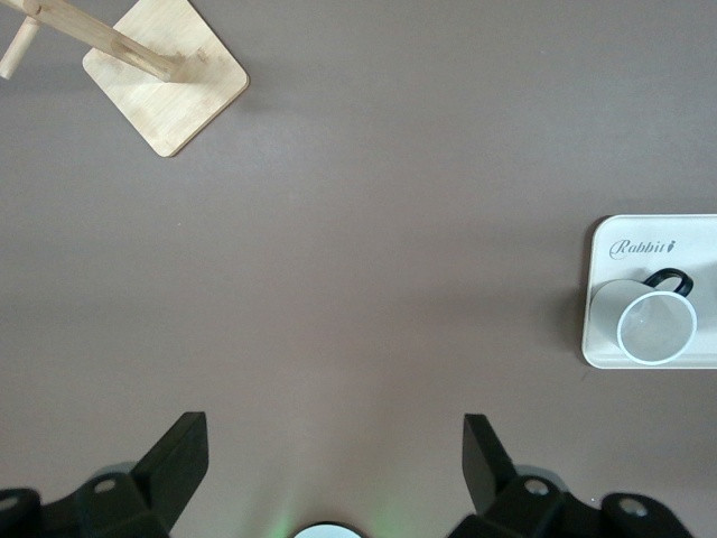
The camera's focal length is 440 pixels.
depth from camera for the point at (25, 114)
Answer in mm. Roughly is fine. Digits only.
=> 586
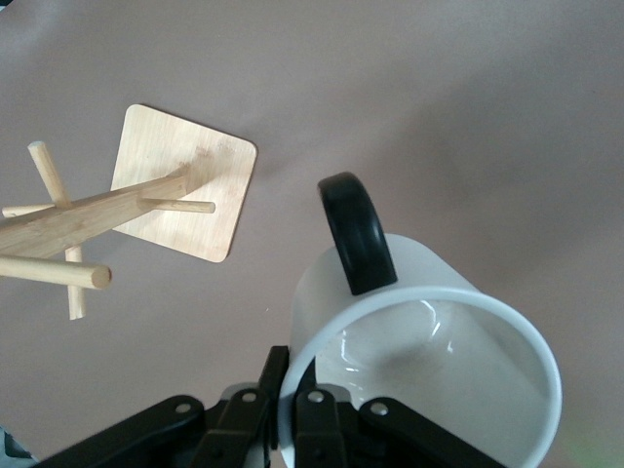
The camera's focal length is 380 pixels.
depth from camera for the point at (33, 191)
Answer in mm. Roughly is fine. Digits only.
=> 483
